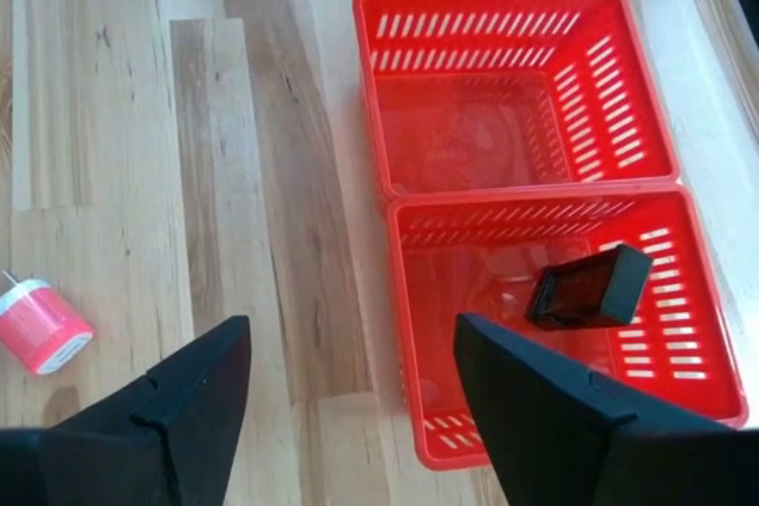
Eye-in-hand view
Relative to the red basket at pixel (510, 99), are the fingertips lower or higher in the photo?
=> lower
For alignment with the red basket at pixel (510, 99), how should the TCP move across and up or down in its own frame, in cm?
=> 11.3 to the right, 4.6 up
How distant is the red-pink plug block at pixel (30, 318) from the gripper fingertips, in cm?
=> 16.6
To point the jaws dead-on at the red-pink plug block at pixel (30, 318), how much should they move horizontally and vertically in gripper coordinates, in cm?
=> 13.8 to the left, 4.2 down
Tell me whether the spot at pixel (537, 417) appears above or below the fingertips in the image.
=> below
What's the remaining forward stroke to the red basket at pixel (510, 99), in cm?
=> 21.1
